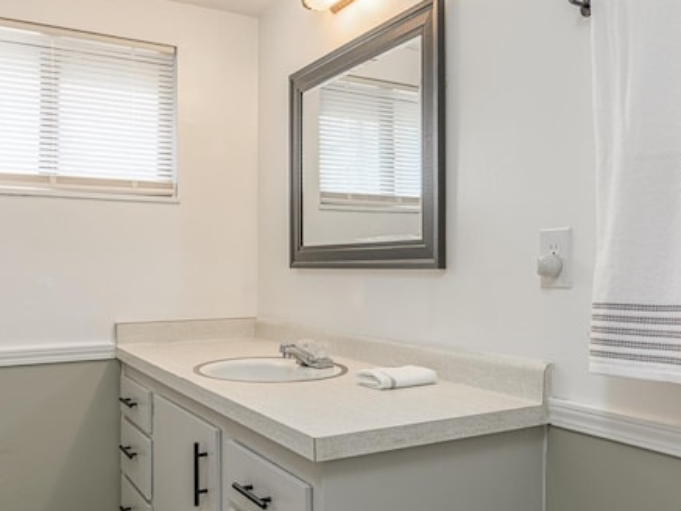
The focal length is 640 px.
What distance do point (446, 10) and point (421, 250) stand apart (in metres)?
0.63

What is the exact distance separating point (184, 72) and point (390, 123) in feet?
3.67

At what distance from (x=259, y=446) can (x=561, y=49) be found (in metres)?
1.06

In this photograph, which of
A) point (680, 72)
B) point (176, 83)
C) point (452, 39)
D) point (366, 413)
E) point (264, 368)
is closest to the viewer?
point (680, 72)

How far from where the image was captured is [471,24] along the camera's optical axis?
1599mm

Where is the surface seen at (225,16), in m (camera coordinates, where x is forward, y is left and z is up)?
(2.70, 0.48, 0.99)

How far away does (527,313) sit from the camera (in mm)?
1433

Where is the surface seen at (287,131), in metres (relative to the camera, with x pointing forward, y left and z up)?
(2.50, 0.20, 0.48)

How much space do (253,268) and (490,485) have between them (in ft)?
5.33

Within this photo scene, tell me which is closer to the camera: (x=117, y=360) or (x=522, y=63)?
(x=522, y=63)

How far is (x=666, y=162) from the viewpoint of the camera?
41.6 inches

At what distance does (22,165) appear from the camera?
2.33 m

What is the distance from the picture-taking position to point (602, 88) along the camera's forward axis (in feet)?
3.89

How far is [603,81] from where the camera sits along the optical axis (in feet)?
3.88

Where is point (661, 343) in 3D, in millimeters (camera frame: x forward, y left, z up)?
(1027, -516, -142)

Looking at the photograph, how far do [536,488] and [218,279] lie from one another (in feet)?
5.36

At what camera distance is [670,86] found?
3.45 ft

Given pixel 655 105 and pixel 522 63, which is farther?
pixel 522 63

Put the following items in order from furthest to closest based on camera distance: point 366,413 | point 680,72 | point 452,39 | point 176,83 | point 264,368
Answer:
1. point 176,83
2. point 264,368
3. point 452,39
4. point 366,413
5. point 680,72

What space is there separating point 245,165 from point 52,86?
783 millimetres

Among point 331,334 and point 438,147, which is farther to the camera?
point 331,334

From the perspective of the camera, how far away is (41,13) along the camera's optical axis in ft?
7.74

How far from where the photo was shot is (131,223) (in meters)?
2.50
